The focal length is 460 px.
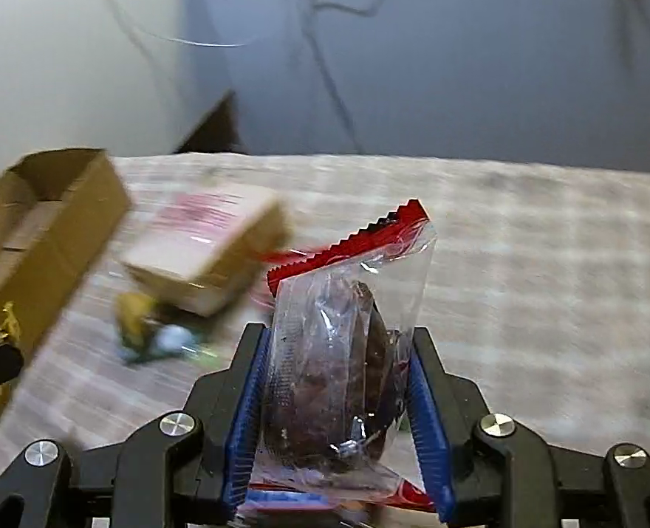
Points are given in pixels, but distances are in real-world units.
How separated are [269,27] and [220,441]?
77.7cm

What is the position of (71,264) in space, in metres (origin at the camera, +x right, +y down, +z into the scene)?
(-0.205, 0.004, 0.328)

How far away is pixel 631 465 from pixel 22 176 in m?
0.547

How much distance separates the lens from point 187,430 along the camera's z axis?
0.075 m

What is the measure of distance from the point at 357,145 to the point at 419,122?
0.439 ft

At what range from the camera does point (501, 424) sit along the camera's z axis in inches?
2.93

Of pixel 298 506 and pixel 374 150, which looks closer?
pixel 298 506

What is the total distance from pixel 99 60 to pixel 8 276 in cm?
40.7

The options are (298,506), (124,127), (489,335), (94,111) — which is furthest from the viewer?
(124,127)

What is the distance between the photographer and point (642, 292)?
0.735 feet

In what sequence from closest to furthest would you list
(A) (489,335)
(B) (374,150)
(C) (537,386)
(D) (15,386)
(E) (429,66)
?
(C) (537,386)
(A) (489,335)
(D) (15,386)
(E) (429,66)
(B) (374,150)

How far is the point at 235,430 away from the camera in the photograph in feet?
0.259

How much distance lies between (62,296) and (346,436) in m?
0.317

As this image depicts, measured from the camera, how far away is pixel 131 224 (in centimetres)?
38.3

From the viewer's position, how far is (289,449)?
9.3 cm

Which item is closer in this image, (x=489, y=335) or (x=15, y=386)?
(x=489, y=335)

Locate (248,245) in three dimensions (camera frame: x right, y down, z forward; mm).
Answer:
(-49, -12, 292)

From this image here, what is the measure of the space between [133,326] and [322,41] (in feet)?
1.994

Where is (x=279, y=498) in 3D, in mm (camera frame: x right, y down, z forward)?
(-20, 104, 183)

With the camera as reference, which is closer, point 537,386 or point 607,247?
point 537,386

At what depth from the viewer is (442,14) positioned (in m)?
0.595

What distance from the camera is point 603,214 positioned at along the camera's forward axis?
270 mm

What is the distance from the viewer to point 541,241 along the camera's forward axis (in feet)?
0.884
